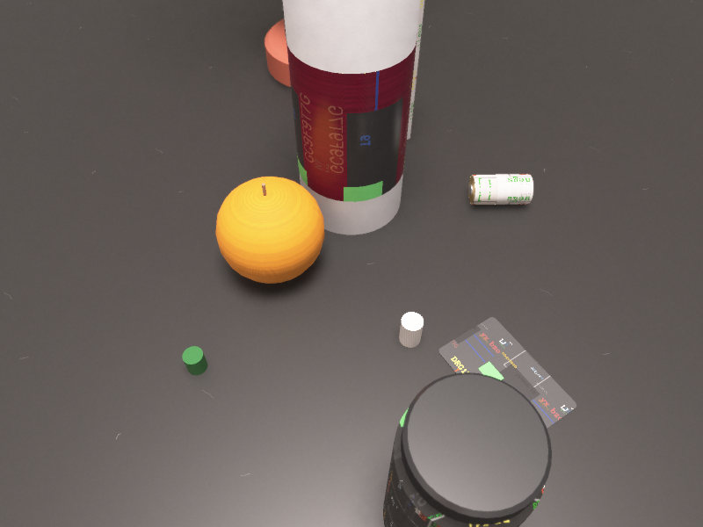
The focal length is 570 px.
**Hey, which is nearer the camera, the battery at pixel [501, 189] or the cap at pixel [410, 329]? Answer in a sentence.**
Comparing how far the battery at pixel [501, 189] and the cap at pixel [410, 329] are from the camera, the nearer is the cap.

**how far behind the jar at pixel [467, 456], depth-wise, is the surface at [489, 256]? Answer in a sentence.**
The difference in camera distance, the surface at [489, 256] minus the jar at pixel [467, 456], is 230 mm.

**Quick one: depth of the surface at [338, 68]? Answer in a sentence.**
From the lens, the surface at [338, 68] is about 354 mm away.

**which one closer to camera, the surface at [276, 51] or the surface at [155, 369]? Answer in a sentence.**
Of the surface at [276, 51] and the surface at [155, 369], the camera is closer to the surface at [155, 369].

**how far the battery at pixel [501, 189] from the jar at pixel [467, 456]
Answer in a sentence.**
Going straight from the battery at pixel [501, 189] to the jar at pixel [467, 456] covers 296 mm.

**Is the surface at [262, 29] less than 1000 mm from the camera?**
yes

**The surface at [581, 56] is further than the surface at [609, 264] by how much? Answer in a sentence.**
The distance from the camera to the surface at [581, 56] minus the distance to the surface at [609, 264] comes out to 184 mm.

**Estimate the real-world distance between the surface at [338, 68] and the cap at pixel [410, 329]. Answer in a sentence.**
The straight-line distance between the surface at [338, 68] and the cap at pixel [410, 329] is 180 mm.

